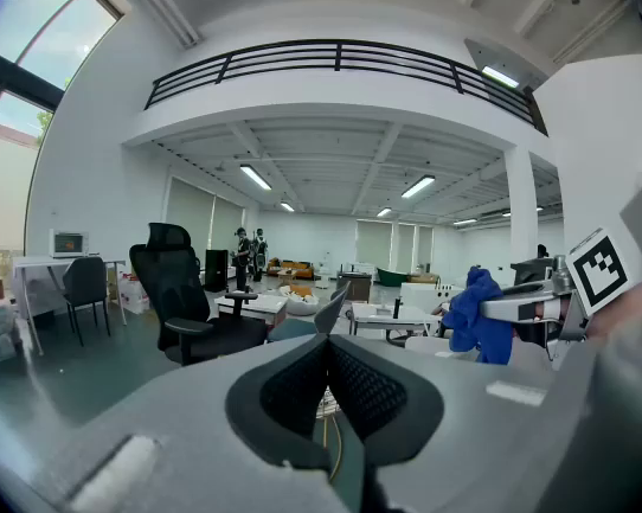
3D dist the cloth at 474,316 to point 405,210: 5.47 m
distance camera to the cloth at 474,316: 0.19 m
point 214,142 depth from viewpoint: 2.37 m
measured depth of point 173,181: 2.89 m
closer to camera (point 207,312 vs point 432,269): point 207,312
